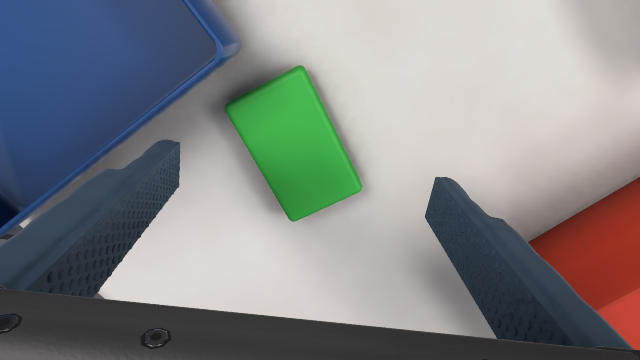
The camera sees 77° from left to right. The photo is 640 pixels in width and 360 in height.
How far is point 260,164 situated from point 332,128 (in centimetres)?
5.1

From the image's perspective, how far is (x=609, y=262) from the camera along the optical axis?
0.817ft

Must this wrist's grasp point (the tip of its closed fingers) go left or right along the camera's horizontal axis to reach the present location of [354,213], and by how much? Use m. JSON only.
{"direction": "right", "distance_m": 0.031}

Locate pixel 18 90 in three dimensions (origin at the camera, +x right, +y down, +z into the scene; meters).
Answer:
(-0.186, -0.055, 0.251)

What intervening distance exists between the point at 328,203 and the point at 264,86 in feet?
0.281

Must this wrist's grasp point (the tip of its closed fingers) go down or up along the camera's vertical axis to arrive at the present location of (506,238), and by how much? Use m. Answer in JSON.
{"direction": "down", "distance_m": 0.021}

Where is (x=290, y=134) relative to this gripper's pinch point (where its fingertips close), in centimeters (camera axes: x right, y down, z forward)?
(-1.2, -2.9, 4.3)

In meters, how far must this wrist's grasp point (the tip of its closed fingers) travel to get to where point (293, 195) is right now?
0.060

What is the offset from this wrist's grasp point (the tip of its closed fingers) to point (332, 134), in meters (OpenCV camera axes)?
(0.014, -0.029, 0.045)

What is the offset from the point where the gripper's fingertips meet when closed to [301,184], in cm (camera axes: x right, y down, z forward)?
(-0.6, 0.2, 5.6)

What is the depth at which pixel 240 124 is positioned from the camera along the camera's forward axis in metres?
0.249

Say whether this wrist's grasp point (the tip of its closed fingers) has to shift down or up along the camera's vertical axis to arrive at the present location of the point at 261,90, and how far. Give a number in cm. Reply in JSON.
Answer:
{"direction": "up", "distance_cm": 5.4}

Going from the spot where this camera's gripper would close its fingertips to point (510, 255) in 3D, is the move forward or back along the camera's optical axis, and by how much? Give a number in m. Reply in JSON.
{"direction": "back", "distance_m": 0.069}

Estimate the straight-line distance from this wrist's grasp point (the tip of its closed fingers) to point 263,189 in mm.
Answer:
83

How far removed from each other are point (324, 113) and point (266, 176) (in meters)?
0.055

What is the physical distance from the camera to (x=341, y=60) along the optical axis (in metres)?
0.254

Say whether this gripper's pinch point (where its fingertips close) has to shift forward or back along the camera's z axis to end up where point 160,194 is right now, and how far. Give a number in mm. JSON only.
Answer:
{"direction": "back", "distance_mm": 31}

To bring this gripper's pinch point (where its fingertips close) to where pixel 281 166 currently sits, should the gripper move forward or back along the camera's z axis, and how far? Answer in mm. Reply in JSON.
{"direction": "forward", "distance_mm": 51}

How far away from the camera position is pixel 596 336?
0.338 ft

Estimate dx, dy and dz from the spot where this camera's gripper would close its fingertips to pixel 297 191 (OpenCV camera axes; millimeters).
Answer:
(-9, 7, 58)
